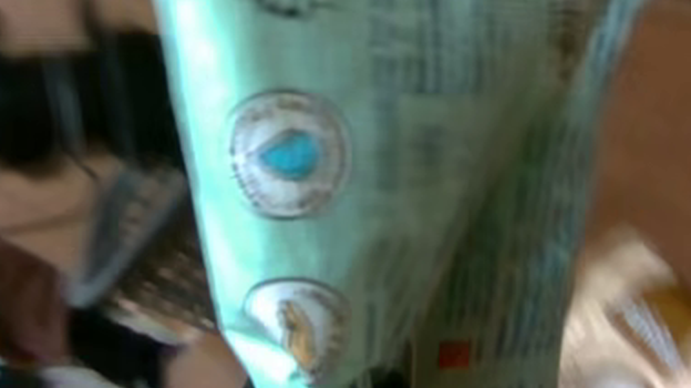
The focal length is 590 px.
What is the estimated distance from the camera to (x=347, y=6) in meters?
0.075

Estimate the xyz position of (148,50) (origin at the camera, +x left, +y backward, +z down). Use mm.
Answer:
(88, -262, -64)

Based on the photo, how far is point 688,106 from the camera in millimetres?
503

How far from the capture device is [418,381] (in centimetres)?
10.7

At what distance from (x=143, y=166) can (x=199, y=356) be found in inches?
26.51

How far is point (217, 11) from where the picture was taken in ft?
0.236

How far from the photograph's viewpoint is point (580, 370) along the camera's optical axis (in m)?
0.413

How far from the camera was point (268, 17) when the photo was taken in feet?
0.238

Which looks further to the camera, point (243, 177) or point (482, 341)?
point (482, 341)

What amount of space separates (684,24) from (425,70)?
59.4 cm

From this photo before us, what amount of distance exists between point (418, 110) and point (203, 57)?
0.029 m

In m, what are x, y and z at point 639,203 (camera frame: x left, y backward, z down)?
(-0.241, -0.484, 0.008)

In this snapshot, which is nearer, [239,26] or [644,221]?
[239,26]

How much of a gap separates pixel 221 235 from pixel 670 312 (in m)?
0.413

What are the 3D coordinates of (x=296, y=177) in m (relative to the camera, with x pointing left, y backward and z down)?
(0.006, -0.076, -0.002)

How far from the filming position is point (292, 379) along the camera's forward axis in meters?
0.076

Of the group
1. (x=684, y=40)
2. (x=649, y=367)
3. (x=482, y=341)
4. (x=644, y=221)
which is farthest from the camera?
(x=684, y=40)

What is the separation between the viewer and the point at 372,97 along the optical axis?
7.7 cm

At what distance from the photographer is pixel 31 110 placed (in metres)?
0.255

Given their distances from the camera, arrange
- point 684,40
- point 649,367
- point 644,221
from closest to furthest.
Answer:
point 649,367 → point 644,221 → point 684,40

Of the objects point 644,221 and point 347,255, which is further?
point 644,221
